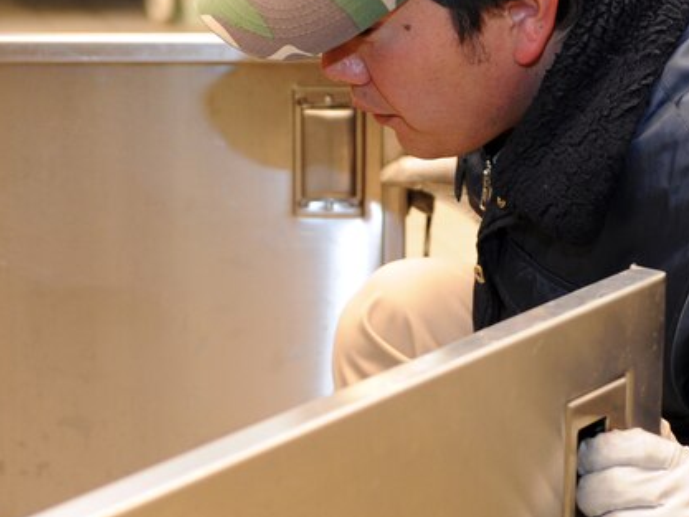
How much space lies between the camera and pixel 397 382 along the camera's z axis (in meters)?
0.90

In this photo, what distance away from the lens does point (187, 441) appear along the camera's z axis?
201 cm

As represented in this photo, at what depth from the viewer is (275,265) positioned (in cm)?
197

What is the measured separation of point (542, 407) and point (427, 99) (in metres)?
0.43

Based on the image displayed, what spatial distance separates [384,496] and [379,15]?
0.50 m

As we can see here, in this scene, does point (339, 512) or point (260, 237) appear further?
point (260, 237)

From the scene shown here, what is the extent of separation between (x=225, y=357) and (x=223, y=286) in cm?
8

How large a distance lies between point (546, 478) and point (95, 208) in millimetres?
993

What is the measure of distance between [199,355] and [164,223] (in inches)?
5.8

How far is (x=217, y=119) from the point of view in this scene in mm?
1919

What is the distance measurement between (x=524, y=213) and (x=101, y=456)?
0.76m

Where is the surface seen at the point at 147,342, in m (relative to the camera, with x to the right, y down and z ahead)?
(-0.20, 0.09, 1.98)

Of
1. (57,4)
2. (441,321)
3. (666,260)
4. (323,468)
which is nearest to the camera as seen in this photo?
(323,468)

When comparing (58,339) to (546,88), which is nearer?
(546,88)

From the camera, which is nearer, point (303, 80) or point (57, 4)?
point (303, 80)

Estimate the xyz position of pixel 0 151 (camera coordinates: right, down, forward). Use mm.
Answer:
(-344, -108, 1903)

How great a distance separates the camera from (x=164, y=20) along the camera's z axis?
522 cm

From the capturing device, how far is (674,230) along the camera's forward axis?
4.34 ft

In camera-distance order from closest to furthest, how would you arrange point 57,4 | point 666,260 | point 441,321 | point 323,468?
point 323,468 < point 666,260 < point 441,321 < point 57,4

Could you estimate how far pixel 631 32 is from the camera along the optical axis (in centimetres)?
135

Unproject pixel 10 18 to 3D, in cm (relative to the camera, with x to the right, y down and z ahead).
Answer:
(-92, -66, 527)

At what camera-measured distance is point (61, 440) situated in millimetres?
2001

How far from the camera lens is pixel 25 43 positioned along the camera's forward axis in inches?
73.0
